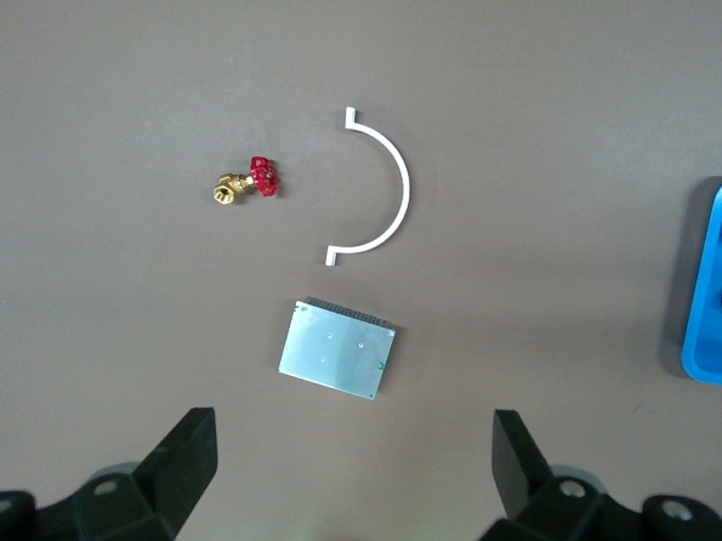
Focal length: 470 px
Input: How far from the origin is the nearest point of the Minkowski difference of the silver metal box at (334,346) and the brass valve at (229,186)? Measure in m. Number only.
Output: 0.150
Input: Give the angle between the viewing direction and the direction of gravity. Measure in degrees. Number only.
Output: 11
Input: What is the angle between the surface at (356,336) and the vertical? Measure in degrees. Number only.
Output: 90
